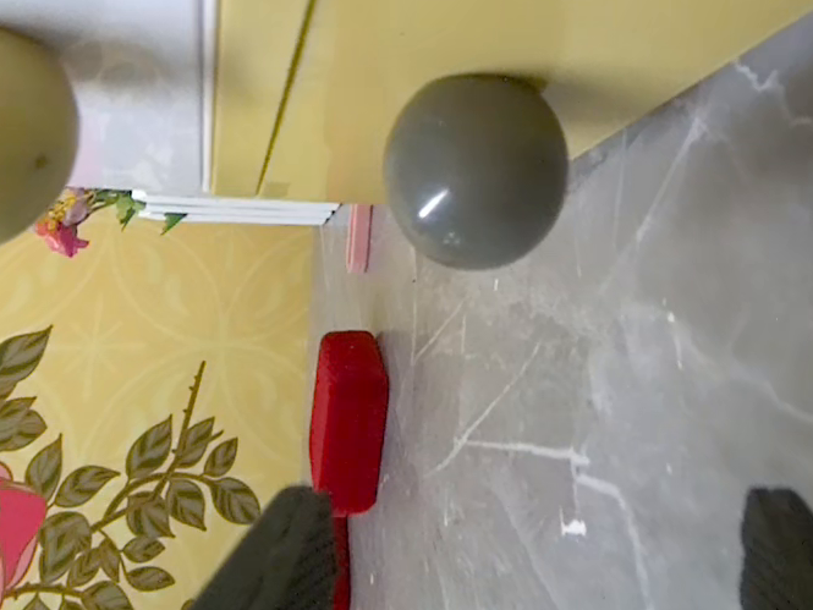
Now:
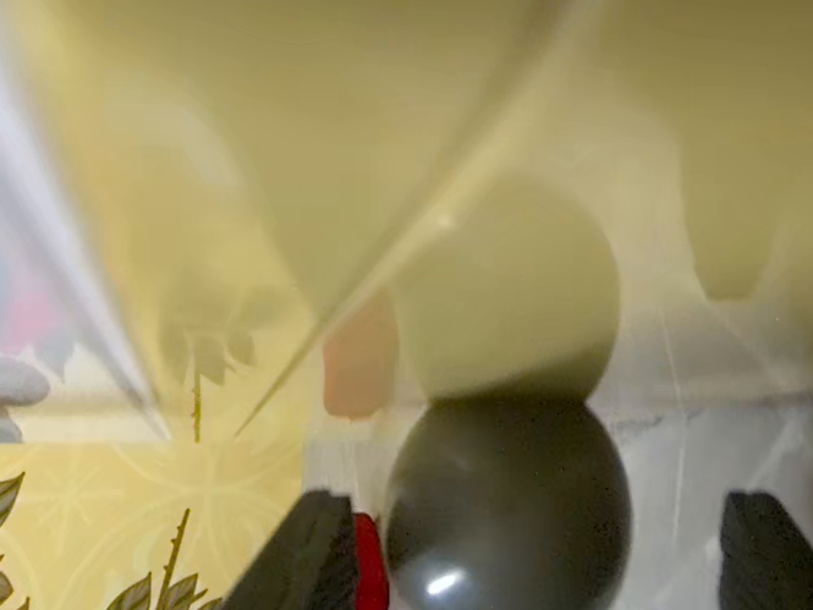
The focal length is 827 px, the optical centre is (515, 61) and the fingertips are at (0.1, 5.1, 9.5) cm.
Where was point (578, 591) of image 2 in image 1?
[529, 208]
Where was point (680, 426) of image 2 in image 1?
[620, 152]
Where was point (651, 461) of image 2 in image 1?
[599, 191]
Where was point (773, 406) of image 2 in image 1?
[679, 106]
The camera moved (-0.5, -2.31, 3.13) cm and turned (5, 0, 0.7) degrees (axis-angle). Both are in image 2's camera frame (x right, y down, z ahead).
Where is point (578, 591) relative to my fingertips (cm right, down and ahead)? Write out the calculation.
In image 1: (529, 208)
Lens distortion: small
With the camera's turn undone = (529, 208) rotated by (-5, 0, -0.7) degrees = (532, 284)
Parallax in y = 284 - 591 = -307 px
Pixels from centre = 284 - 61 = 223 px
Depth = (focal length * move down - pixels from centre * move ahead) / parallax = (827 * (-2.31) - 223 * 3.13) / (-307) = (-1910.37 - 697.99) / (-307) = -2608.36 / (-307) = 8.5 cm
Right of the camera ~ 0.6 cm
Down from the camera ~ 5.1 cm
From the fingertips = (right, down, depth) - fingertips = (0.6, 5.1, 8.5) - (0.1, 5.1, 9.5) = (0.5, 0.0, -1.0) cm
Between the fingers? yes
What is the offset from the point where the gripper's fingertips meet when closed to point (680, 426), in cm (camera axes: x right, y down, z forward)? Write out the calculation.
In image 1: (620, 152)
Lens distortion: small, but non-square pixels can throw off triangulation
Estimated depth ~ 13.1 cm
Right of the camera ~ 2.6 cm
Down from the camera ~ 5.4 cm
From the fingertips = (right, down, depth) - fingertips = (2.6, 5.4, 13.1) - (0.1, 5.1, 9.5) = (2.5, 0.3, 3.6) cm
Between the fingers? no
